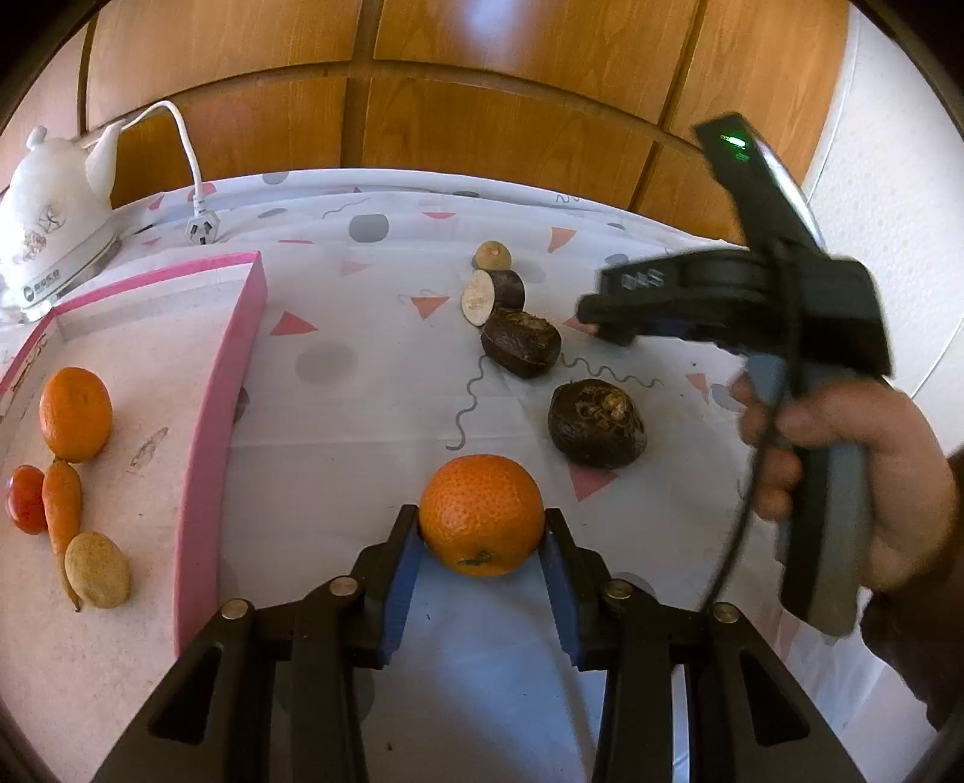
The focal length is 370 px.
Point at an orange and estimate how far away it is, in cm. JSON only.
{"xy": [480, 514], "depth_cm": 9.9}
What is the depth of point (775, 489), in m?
0.11
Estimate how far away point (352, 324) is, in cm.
18.7
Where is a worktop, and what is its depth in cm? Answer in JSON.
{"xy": [361, 385], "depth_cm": 15.9}
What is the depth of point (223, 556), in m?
0.10
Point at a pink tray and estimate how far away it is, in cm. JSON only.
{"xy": [220, 385], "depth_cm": 11.1}
